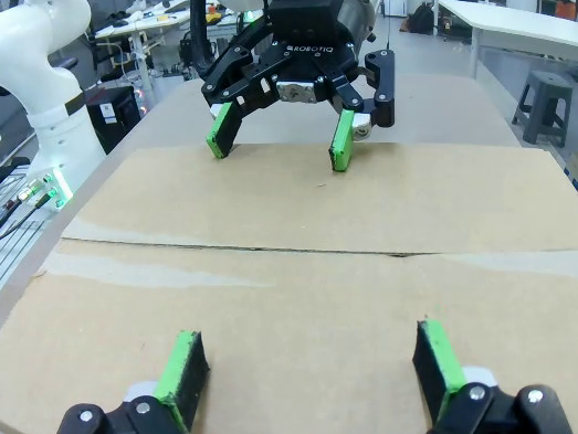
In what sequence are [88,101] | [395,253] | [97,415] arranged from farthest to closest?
[88,101] → [395,253] → [97,415]

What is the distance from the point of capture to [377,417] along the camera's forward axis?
130 millimetres

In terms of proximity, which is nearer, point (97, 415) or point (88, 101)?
point (97, 415)

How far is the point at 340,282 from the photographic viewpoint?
0.613ft

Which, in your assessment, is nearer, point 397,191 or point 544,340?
point 544,340

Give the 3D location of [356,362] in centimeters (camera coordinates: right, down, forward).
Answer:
(2.7, 5.8, 15.1)

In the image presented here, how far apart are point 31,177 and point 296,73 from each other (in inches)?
24.68

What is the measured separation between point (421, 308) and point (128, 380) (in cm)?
13.2

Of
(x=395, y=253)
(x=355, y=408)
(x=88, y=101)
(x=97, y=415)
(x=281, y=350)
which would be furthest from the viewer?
(x=88, y=101)

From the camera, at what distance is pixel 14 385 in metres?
0.147

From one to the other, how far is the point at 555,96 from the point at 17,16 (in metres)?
2.487

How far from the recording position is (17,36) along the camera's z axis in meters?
0.455

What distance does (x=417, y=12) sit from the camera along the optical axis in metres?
4.070

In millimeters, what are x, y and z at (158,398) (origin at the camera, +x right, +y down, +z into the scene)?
(-36, 50, 98)

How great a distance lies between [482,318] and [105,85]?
273.6cm

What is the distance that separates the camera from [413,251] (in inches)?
7.81

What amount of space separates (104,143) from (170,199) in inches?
77.49

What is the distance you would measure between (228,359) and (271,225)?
87 mm

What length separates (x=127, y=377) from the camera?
152 millimetres

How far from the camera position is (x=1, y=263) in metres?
0.580

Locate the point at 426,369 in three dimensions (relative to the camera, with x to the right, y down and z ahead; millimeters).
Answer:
(47, 52, 125)

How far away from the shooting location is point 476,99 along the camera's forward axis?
1.995 feet

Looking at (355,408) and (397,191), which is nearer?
(355,408)
